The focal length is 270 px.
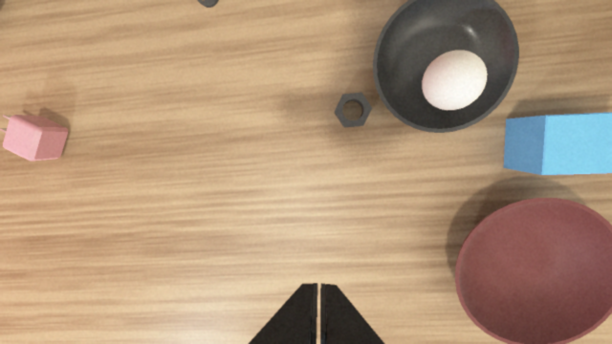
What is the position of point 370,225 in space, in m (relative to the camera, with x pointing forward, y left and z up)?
(0.235, -0.057, -0.047)

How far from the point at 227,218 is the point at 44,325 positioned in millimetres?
236

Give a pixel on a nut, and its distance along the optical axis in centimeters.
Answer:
(353, 98), 20.9 centimeters

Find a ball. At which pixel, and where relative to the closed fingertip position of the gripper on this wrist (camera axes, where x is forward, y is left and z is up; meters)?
(454,79), offset (0.076, -0.090, 0.100)

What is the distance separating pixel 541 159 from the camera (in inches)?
6.99

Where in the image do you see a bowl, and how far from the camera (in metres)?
(433, 37), 0.206 metres

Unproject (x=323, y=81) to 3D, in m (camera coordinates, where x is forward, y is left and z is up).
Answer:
(0.222, -0.015, 0.075)

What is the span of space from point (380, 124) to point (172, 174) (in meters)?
0.190

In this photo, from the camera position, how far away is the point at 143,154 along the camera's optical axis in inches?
9.65

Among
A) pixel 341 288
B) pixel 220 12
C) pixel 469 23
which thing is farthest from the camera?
pixel 341 288

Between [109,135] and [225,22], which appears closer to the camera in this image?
[225,22]

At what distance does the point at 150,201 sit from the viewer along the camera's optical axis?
0.251 metres

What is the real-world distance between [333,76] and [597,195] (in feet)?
0.762

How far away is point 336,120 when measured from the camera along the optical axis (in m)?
0.225

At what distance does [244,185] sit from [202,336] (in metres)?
0.160

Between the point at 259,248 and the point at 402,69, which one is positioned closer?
the point at 402,69

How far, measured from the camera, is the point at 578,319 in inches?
8.03

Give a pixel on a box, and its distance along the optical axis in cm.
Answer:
(559,143), 17.4 cm

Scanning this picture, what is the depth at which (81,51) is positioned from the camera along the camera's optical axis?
23.7 cm

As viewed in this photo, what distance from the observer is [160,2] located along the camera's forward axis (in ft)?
0.740

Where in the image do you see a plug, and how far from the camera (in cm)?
(34,137), 22.2 cm

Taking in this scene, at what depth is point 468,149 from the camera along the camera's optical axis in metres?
0.219
